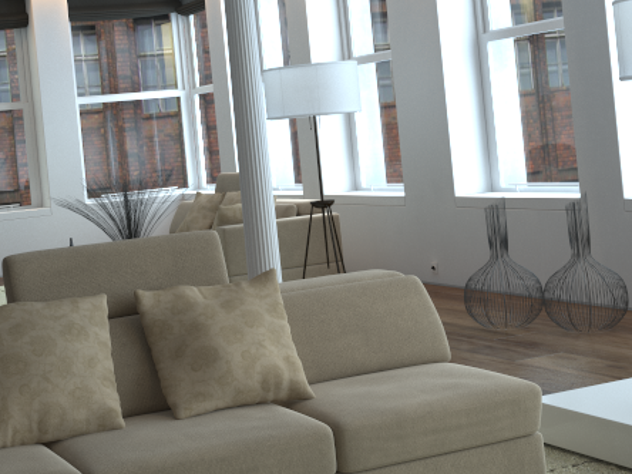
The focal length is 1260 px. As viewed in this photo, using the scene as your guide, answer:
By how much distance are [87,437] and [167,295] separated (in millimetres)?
609

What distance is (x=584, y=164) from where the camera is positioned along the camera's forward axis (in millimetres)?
8067

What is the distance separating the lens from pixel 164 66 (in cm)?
1440

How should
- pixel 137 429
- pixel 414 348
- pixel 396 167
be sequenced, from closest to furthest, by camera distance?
pixel 137 429 → pixel 414 348 → pixel 396 167

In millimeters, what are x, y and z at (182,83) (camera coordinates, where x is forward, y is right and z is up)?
(14505, -1541, 1781)

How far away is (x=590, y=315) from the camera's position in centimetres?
714

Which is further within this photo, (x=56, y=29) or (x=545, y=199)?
(x=56, y=29)

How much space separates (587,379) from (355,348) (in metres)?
1.87

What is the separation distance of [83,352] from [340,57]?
24.8 ft

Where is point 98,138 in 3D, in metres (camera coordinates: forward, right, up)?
(14.04, -2.44, 1.10)

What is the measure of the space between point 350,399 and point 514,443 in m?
0.55

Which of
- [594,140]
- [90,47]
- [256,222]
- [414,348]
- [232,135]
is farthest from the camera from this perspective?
[90,47]

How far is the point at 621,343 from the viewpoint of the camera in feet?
22.5

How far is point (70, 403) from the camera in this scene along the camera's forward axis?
3.92 meters

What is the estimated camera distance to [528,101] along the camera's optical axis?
901 centimetres

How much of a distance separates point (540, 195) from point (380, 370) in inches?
170

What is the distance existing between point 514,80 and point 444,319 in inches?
79.7

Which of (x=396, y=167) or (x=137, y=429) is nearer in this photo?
(x=137, y=429)

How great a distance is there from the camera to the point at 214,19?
42.1ft

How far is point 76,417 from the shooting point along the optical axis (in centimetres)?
392

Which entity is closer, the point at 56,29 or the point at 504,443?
the point at 504,443

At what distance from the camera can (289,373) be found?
4.22 metres

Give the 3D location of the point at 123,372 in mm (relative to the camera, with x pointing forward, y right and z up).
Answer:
(4182, -638, -446)
